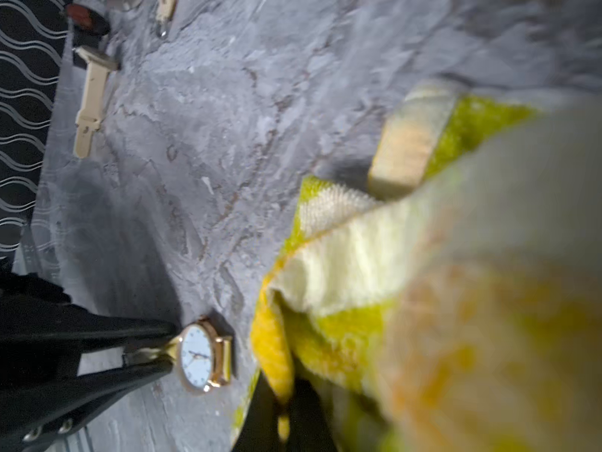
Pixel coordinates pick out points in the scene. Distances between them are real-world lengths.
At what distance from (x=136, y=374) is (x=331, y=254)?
0.125 meters

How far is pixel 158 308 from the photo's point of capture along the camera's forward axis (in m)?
0.166

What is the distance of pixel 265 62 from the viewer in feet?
0.416

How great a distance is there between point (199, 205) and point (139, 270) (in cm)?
8.4

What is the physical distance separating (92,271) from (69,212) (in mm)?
131

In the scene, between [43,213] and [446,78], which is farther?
[43,213]

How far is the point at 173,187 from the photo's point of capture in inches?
6.58

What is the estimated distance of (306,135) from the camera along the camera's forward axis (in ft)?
0.359

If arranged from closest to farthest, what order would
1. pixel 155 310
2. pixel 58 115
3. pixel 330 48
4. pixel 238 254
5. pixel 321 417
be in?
pixel 321 417
pixel 330 48
pixel 238 254
pixel 155 310
pixel 58 115

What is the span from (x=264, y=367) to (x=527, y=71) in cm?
10.6

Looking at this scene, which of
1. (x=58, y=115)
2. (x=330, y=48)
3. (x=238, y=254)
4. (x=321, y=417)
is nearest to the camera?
(x=321, y=417)

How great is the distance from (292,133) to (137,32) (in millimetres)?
230

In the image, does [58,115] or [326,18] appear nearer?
[326,18]

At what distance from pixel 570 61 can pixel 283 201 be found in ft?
0.304

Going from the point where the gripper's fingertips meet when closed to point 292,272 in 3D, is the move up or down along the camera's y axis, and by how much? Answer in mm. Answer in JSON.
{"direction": "up", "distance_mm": 34}

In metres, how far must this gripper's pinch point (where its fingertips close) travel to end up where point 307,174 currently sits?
0.071

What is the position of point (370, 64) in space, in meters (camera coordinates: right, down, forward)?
(0.026, -0.057, 0.095)

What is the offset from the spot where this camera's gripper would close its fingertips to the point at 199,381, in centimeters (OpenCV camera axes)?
(-4.5, 2.4, 2.9)

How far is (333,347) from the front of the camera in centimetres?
8.2

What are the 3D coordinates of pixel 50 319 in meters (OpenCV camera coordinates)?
(-0.130, 0.045, 0.123)

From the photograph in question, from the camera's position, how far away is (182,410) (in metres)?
0.142

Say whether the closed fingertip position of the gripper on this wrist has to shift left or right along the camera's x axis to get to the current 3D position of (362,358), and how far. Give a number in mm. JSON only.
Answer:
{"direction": "right", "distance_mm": 24}

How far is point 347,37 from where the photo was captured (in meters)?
0.101

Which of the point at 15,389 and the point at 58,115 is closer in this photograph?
the point at 15,389

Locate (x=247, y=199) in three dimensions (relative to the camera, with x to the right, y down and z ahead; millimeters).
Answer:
(-27, -13, 126)

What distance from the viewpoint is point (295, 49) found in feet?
0.382

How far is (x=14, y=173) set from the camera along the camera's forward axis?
1.536 ft
